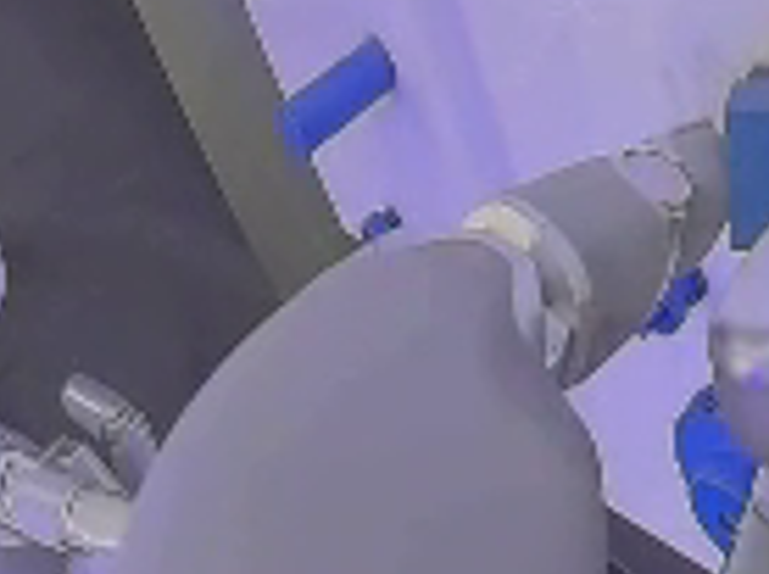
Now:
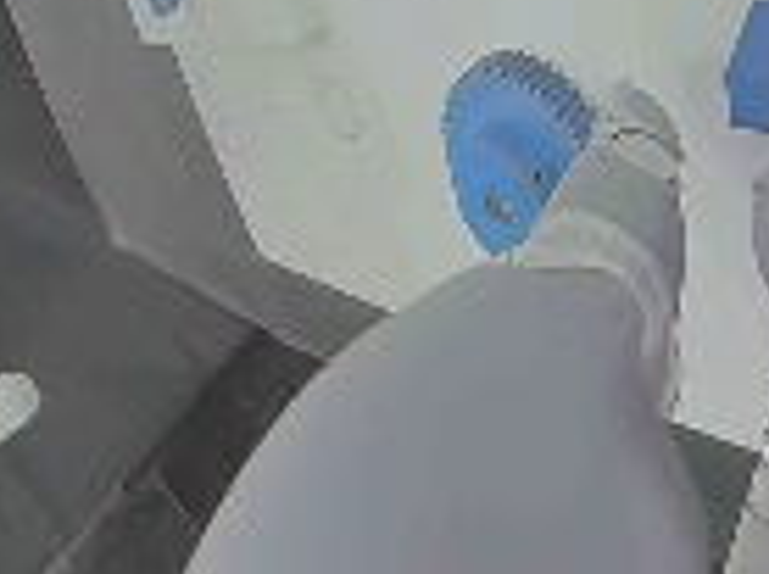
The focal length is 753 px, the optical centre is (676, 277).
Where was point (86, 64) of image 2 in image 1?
[269, 190]
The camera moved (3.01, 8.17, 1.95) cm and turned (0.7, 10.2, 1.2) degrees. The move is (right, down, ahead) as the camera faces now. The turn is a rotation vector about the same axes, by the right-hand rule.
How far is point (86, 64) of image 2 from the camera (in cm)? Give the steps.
Match in image 1: (269, 190)
Lens distortion: too large to triangulate
Depth ~ 42.7 cm
